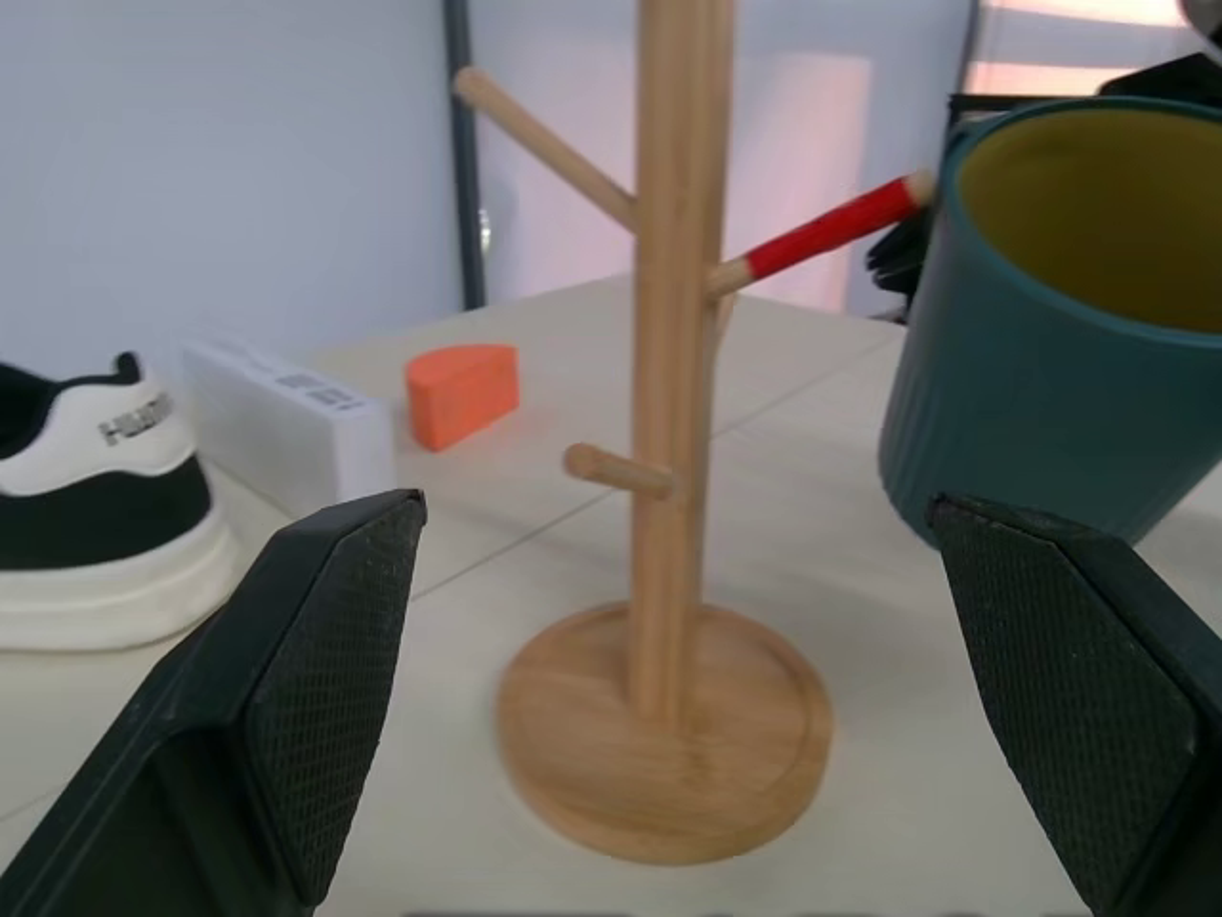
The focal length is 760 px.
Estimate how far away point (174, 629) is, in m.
0.333
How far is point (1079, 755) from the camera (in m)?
0.070
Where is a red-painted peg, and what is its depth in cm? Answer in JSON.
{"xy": [829, 226], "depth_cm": 18.9}
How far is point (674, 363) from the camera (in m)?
0.216
